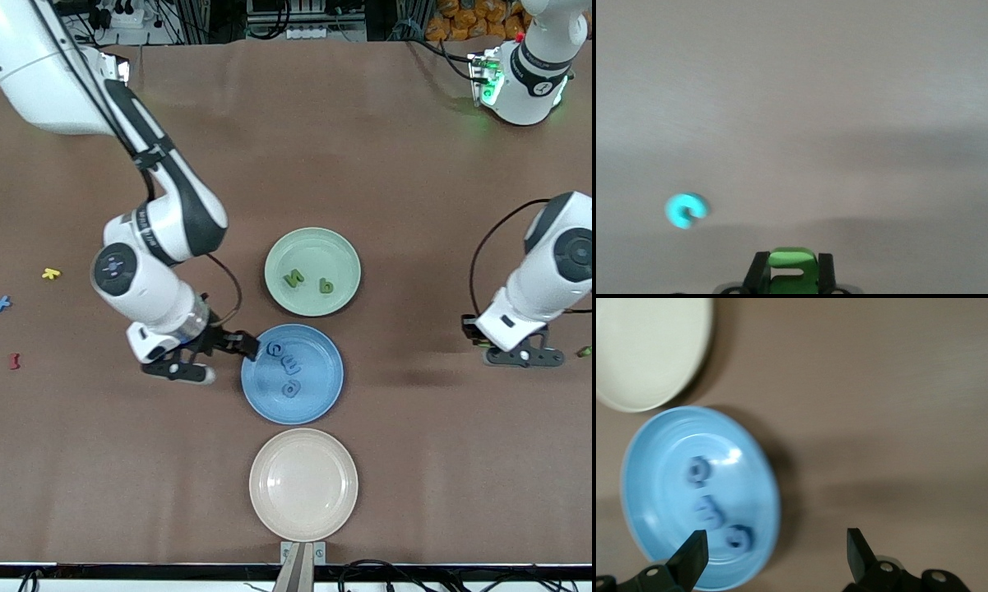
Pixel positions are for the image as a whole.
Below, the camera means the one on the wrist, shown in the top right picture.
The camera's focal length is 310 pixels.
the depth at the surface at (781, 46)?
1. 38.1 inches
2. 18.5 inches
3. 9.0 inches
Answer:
3.
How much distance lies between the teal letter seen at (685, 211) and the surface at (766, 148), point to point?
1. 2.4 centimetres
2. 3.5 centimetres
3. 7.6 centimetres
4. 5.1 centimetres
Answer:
3.
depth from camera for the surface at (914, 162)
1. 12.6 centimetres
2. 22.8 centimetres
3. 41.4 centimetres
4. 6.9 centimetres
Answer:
2.
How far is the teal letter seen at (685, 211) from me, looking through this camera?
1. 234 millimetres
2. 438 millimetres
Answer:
1.
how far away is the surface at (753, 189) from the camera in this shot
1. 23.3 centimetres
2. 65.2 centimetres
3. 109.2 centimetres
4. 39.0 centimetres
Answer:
1.
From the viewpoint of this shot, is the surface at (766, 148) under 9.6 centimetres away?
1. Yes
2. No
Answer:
2.
